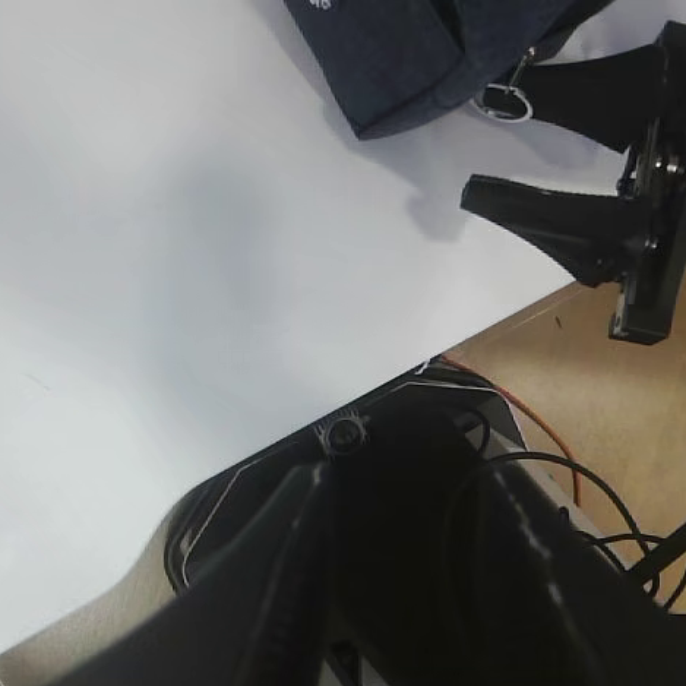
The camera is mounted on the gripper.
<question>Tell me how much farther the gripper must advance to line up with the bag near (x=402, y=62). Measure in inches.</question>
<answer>Approximately 9.3 inches.</answer>
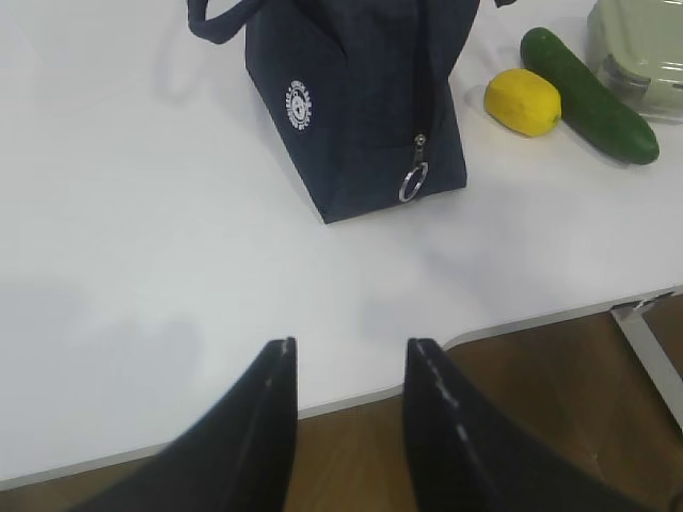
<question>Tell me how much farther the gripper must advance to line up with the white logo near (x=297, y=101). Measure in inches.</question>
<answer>Approximately 10.8 inches.</answer>
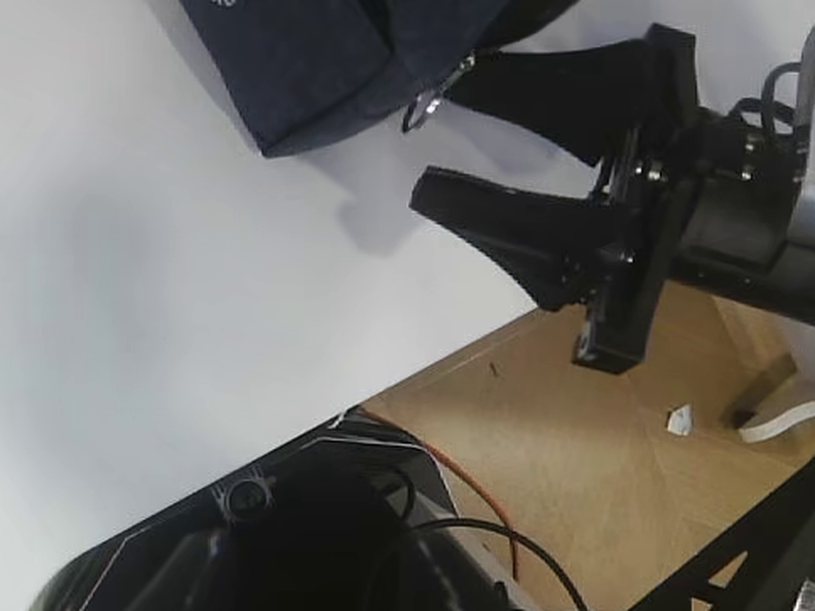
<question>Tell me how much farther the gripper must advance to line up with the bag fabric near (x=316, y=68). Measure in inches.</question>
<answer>Approximately 9.1 inches.</answer>
